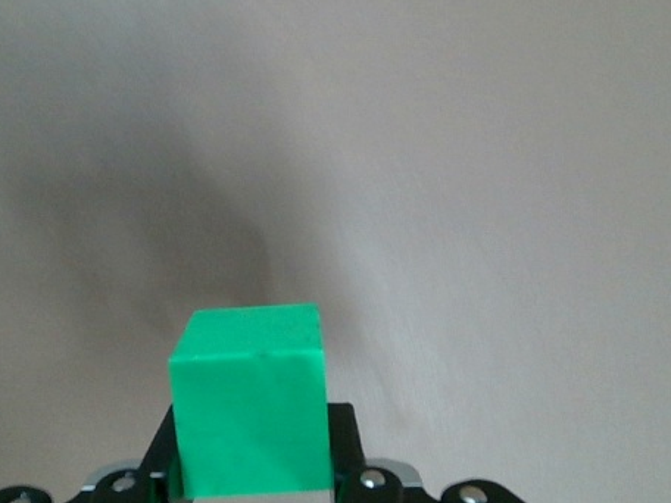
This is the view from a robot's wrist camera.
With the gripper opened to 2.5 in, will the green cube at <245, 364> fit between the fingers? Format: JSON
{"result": true}
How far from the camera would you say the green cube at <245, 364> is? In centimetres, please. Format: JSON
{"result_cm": 12.3}
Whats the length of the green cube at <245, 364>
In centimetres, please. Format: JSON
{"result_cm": 4.8}
